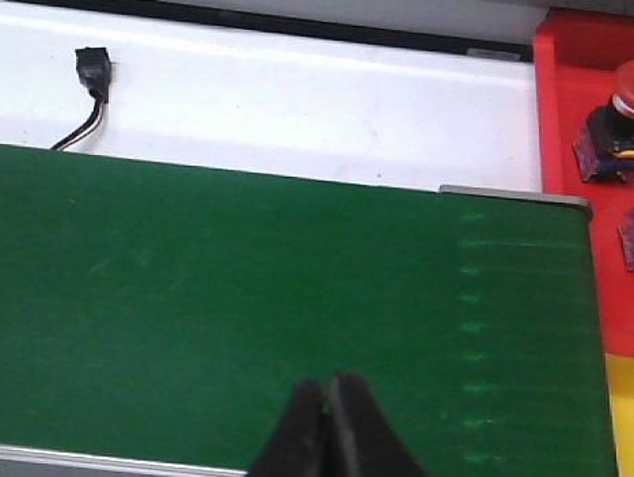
the point at (364, 75) camera depth: 18.6 inches
the point at (162, 98) camera depth: 18.0 inches
the point at (531, 426) camera depth: 11.0 inches
